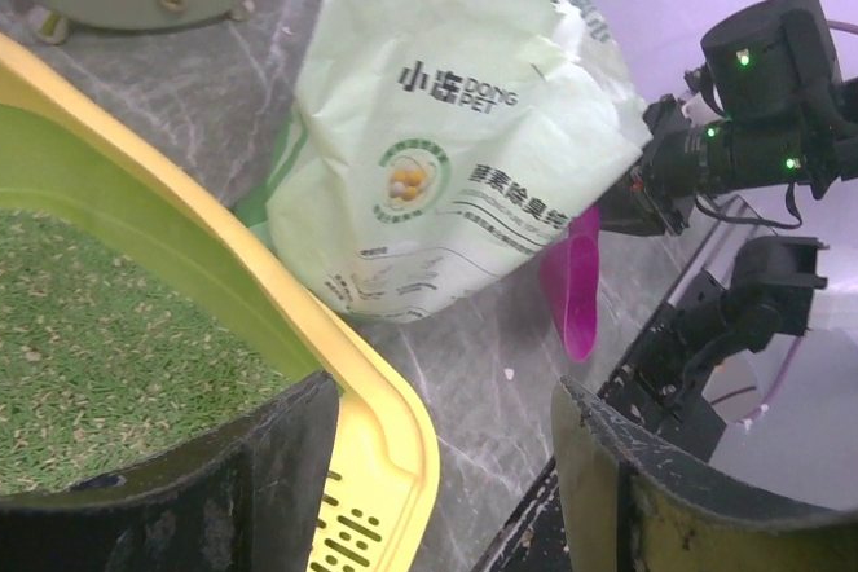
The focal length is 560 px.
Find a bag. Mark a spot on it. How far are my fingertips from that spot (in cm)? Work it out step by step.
Where the fingertips would meet: at (442, 379), depth ≈ 14.9 cm
Bag: at (465, 130), depth ≈ 28.1 cm
Forward = object depth - fingertip depth = 28.1 - 14.9 = 13.2 cm
Right of the fingertips ≈ 0.6 cm
Down from the fingertips ≈ -11.0 cm
Distance = √(forward² + right² + down²) = √(13.2² + 0.6² + (-11.0)²) = 17.2 cm
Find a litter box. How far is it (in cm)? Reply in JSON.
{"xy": [26, 149], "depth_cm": 31.1}
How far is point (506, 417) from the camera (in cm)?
46.1
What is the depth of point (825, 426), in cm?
64.4
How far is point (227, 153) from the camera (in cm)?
44.7
